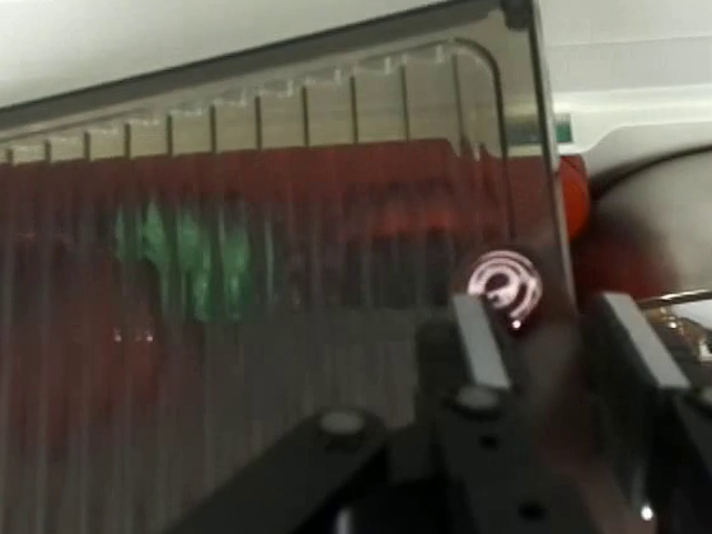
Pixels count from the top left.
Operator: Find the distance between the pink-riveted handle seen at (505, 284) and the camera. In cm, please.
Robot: Approximately 18.9 cm.
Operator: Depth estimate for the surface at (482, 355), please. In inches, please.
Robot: Approximately 5.8 in.
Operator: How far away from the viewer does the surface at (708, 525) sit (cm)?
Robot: Approximately 11.0 cm.
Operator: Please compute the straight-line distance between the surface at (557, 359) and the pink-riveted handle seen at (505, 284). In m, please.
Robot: Approximately 0.020 m.
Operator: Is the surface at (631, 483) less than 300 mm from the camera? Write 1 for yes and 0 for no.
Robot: 1
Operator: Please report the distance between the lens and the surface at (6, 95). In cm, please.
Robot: Approximately 24.6 cm.
